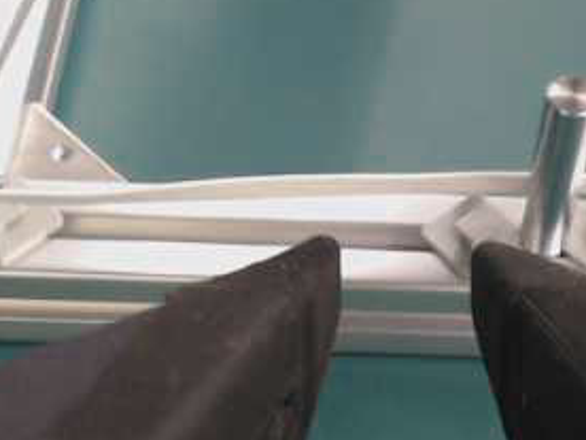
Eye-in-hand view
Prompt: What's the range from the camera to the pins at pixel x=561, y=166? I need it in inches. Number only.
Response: 12.0

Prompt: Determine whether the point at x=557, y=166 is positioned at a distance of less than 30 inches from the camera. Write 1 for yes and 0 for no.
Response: 1

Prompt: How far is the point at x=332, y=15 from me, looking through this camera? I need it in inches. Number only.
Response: 16.7

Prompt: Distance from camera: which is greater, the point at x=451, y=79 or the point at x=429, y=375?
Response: point at x=451, y=79

